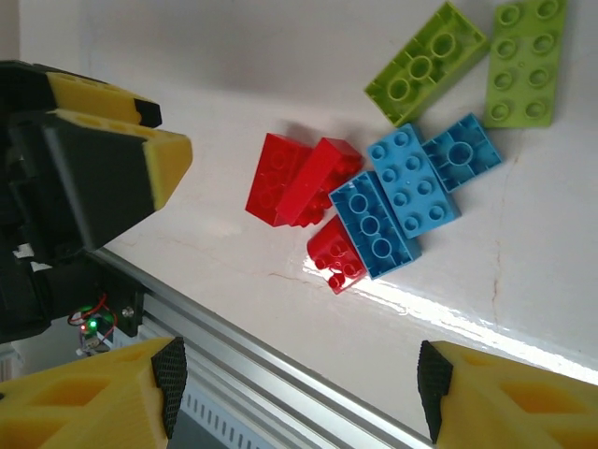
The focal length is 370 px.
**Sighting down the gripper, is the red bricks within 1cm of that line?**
no

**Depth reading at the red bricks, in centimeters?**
27.1cm

